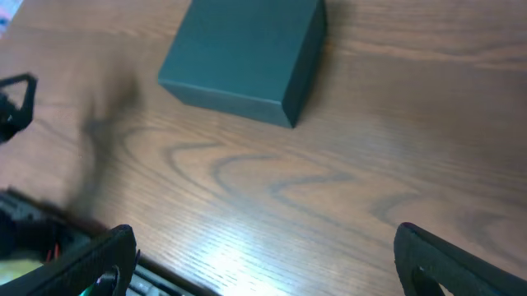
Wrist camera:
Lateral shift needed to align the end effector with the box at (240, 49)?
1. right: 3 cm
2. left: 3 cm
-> 2. left: 3 cm
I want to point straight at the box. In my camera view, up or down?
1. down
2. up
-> 2. up
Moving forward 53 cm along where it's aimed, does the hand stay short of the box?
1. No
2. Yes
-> 1. No
